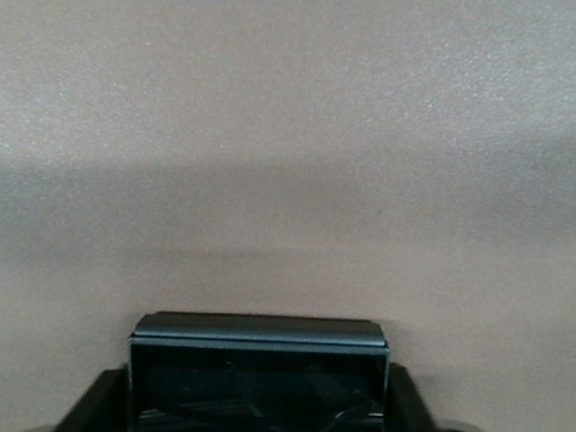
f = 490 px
- what is distance between the surface at (199, 289) and the black phone at (257, 397)
No need to be exact. Answer in a sentence.
- I get 3 cm.
- Can you tell how far the black phone at (257, 397) is from the camera? No need to be exact. Tell me briefly.
- Around 13 cm.
- depth from camera for the surface at (403, 361)
No need to be exact. Answer in a sentence.
- The surface at (403, 361) sits about 14 cm away.
- Report the depth value at the surface at (144, 194). No need to be exact. Answer in a sentence.
- The depth is 14 cm.
- Checking: how far is the surface at (397, 15) from my camera right now? No need to be exact. Answer in a sentence.
- That's 13 cm.
- Would you say the surface at (257, 110) lies more than 28 cm from where the camera is? Reply YES or NO.
- NO
- I'd like the distance from the camera to the surface at (82, 341). No need to be exact. Tell me briefly.
- Maybe 15 cm.
- Depth of the surface at (567, 361) from the viewer? No need to be exact. Answer in a sentence.
- The surface at (567, 361) sits about 14 cm away.
